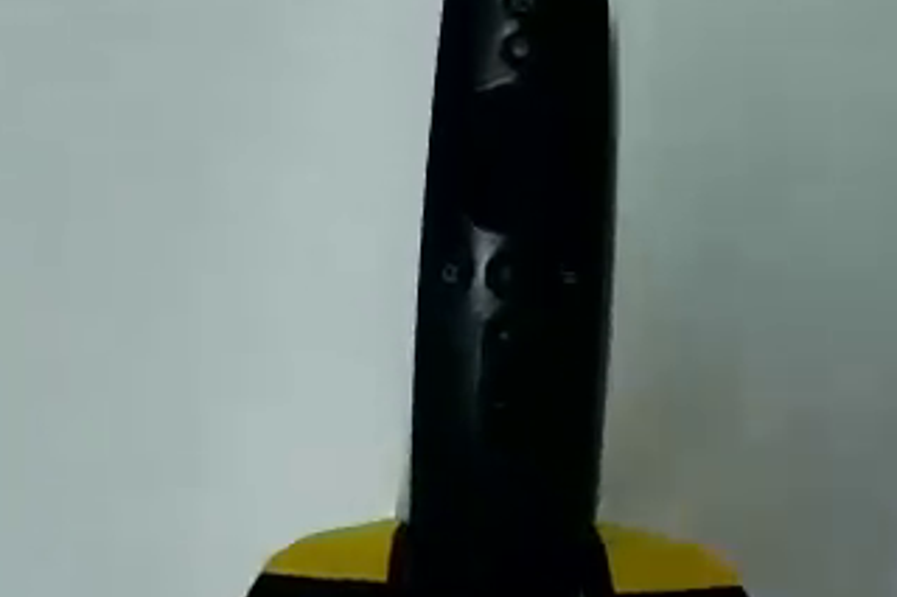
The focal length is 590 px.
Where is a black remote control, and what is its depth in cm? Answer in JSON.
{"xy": [519, 186], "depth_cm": 11.0}
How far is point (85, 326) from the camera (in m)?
0.130
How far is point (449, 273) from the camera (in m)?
0.109
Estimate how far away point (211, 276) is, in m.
0.130
